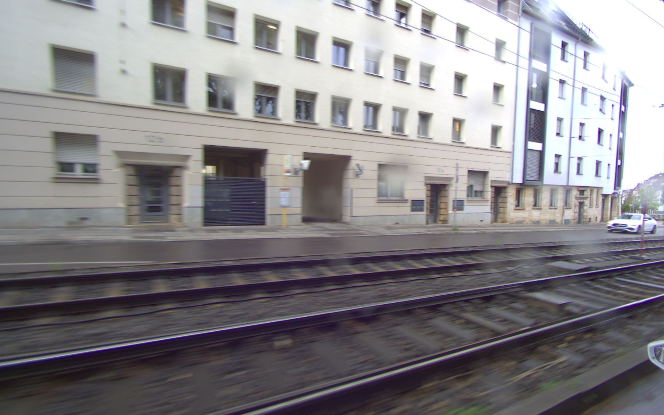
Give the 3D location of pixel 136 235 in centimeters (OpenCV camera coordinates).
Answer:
(-653, 80, 1121)

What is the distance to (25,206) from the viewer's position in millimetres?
11852

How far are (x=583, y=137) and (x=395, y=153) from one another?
2328 centimetres

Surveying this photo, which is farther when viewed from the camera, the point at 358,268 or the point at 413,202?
the point at 413,202

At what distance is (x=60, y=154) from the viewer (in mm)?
12553

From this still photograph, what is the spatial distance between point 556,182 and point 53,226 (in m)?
35.2

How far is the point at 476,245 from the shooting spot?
456 inches

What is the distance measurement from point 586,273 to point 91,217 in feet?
51.5

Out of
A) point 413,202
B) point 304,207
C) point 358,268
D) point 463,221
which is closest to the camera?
point 358,268

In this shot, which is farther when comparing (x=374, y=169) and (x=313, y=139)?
(x=374, y=169)

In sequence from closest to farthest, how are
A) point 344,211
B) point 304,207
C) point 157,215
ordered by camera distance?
point 157,215, point 344,211, point 304,207

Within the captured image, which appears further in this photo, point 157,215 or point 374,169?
point 374,169

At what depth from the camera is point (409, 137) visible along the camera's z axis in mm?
20851

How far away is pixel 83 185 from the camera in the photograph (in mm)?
12627

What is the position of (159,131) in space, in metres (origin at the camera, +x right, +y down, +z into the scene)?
(-7.09, -3.04, 13.79)

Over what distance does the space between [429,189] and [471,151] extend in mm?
4192

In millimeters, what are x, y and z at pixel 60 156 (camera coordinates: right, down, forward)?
(-10090, -1881, 12537)

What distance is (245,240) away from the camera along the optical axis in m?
11.6

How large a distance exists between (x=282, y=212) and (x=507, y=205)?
1927cm

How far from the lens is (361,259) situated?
8219 mm

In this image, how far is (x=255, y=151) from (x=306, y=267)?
13.7 meters

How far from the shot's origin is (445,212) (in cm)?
2304

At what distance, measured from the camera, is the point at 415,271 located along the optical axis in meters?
7.19
